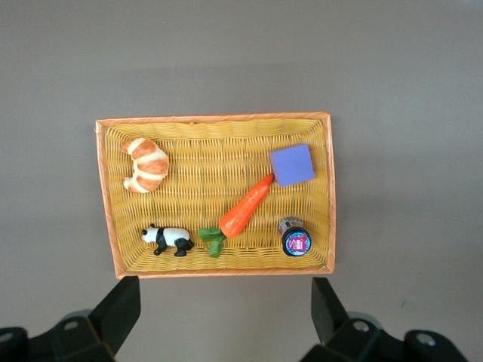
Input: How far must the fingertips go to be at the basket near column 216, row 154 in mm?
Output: 409
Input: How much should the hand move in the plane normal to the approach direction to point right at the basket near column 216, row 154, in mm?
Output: 41 left, 84 up
